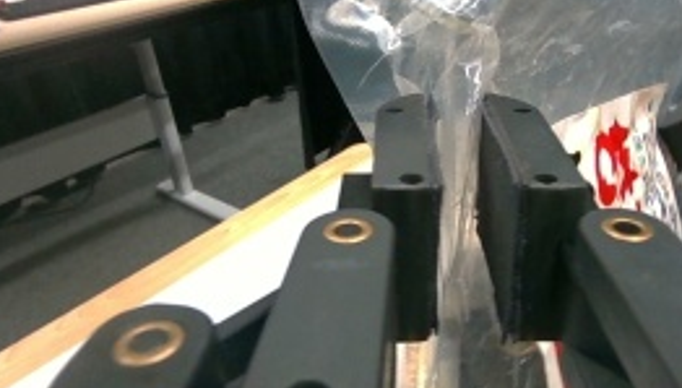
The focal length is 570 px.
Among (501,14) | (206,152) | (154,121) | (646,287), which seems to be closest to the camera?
(646,287)

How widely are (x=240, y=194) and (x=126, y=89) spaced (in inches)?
22.96

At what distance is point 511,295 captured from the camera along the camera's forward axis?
0.084m

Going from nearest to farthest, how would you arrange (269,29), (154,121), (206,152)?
(154,121) < (206,152) < (269,29)

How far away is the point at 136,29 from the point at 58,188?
3.650ft

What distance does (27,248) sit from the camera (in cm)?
192.3

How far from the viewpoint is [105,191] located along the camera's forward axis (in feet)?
7.305

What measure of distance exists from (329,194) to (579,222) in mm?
582

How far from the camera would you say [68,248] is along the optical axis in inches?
74.96

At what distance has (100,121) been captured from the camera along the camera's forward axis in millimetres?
1806

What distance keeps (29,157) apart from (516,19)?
1.824 metres

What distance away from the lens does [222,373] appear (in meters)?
0.063

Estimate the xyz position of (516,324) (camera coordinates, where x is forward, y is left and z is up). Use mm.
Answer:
(84, -27, -20)

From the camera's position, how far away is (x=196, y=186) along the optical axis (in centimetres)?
217.0

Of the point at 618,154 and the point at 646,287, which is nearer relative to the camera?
the point at 646,287

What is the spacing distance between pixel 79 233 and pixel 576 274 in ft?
6.862

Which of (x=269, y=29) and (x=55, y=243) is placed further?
(x=269, y=29)

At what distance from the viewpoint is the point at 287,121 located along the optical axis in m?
2.661

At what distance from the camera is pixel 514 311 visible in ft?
0.276

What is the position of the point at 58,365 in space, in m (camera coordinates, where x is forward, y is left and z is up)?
(0.469, 0.213, -0.131)

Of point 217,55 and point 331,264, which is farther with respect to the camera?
point 217,55

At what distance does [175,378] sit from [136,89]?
91.03 inches

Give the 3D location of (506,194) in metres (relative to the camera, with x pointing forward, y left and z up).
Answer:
(0.083, -0.025, 0.000)
